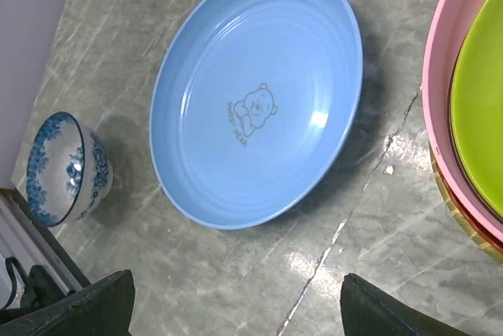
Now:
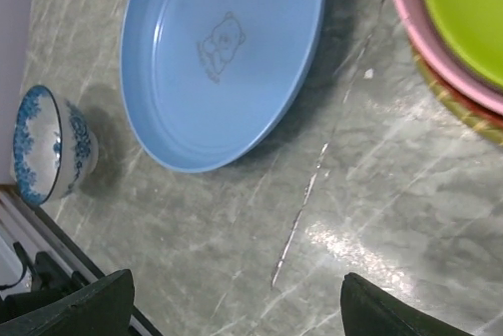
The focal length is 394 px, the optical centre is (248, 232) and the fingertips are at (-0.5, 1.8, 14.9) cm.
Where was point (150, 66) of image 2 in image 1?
[179, 113]
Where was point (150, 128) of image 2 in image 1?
[171, 171]
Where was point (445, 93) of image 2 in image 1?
[458, 211]
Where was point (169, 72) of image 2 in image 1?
[197, 123]
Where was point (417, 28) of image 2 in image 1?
[443, 157]
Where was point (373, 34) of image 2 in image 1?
[397, 136]
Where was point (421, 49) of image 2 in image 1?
[445, 175]
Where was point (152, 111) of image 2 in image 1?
[175, 156]
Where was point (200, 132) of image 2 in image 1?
[222, 186]
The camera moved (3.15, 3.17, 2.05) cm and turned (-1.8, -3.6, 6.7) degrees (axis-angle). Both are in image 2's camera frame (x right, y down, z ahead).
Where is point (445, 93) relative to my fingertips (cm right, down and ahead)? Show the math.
Match in image 1: (458, 211)
Lens distortion: small
Without the rotation = (458, 211) rotated by (1.8, 3.6, -6.7) degrees = (487, 171)
Shift in y = 171 − 93 = 78 px
Pixels from centre = 171 − 232 = -61 px
Depth = (focal length × move down − pixels from centre × move ahead) ÷ shift = (394 × 3.17 − (-61) × 2.05) ÷ 78 = (1248.98 − (-125.05)) ÷ 78 = 1374.03 ÷ 78 = 17.6 cm
Right of the camera ≈ 8.9 cm
Down from the camera ≈ -6.3 cm
Offset = (right, down, depth) − fingertips = (8.9, -6.3, 17.6) − (-0.5, 1.8, 14.9) = (9.4, -8.1, 2.7) cm
Between the fingers? no
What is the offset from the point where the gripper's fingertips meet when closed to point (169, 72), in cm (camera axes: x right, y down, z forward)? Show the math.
Match in image 1: (197, 123)
Lens distortion: small
Without the rotation = (197, 123) rotated by (1.8, 3.6, -6.7) degrees = (209, 116)
Shift in y = 116 − 72 = 44 px
Pixels from centre = 116 − 232 = -116 px
Depth = (focal length × move down − pixels from centre × move ahead) ÷ shift = (394 × 3.17 − (-116) × 2.05) ÷ 44 = (1248.98 − (-237.8)) ÷ 44 = 1486.78 ÷ 44 = 33.8 cm
Right of the camera ≈ -6.9 cm
Down from the camera ≈ -13.9 cm
Offset = (right, down, depth) − fingertips = (-6.9, -13.9, 33.8) − (-0.5, 1.8, 14.9) = (-6.4, -15.7, 18.9) cm
Between the fingers? no
